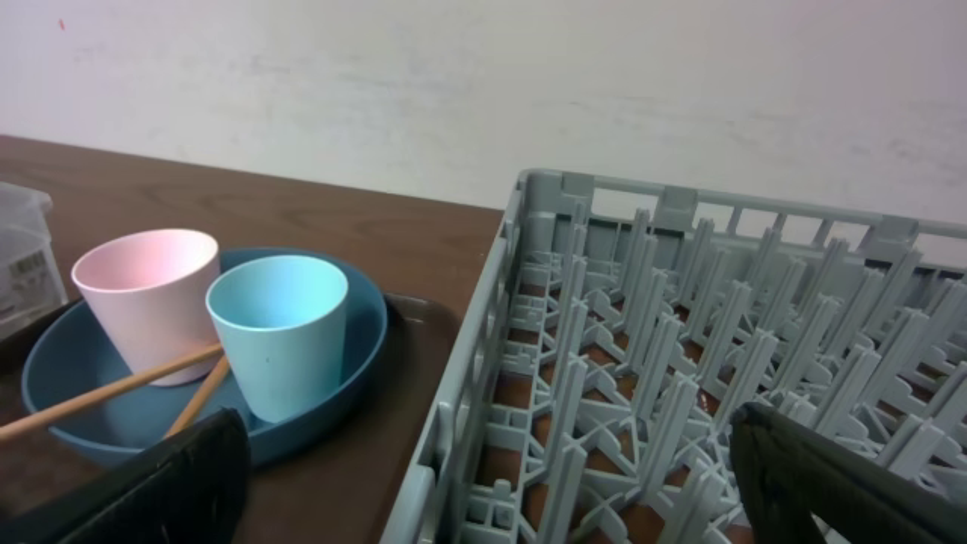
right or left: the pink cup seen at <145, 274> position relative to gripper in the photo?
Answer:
left
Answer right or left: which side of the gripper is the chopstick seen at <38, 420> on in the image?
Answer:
left
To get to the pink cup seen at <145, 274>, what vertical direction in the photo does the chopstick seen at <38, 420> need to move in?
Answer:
up
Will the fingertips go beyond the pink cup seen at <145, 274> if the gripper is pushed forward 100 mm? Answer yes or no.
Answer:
no
